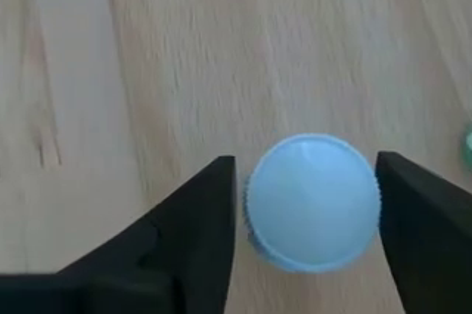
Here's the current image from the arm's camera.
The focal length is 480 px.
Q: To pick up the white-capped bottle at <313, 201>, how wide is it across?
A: 2.6 centimeters
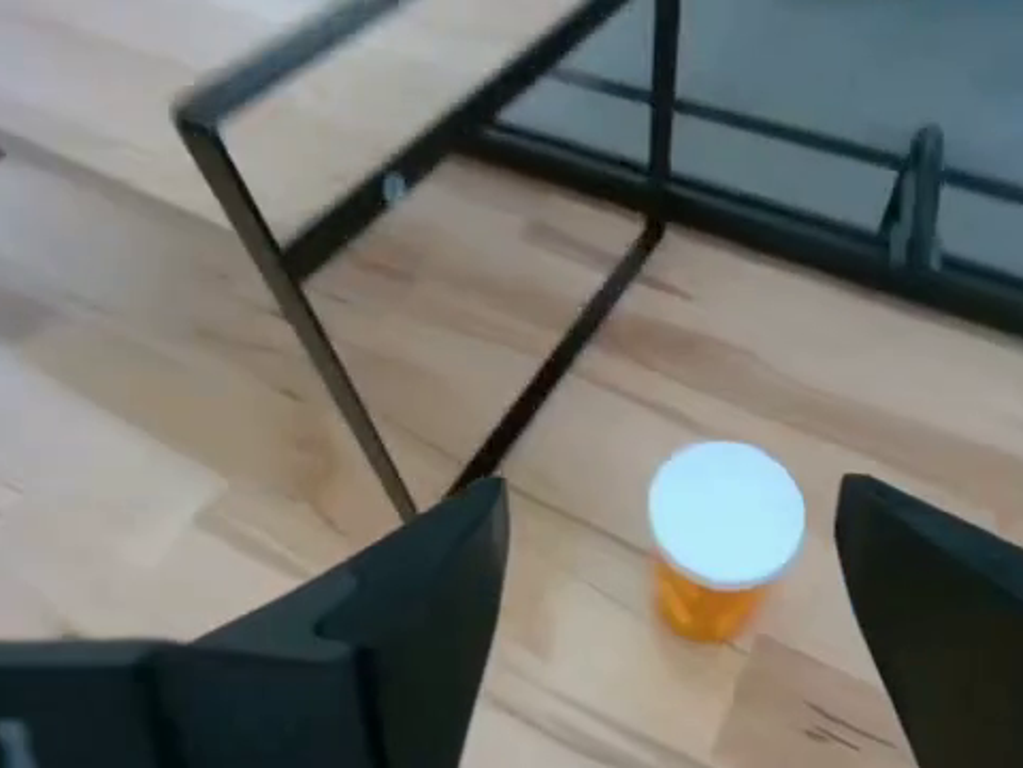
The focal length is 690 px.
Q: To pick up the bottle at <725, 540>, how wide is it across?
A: 4.1 centimeters
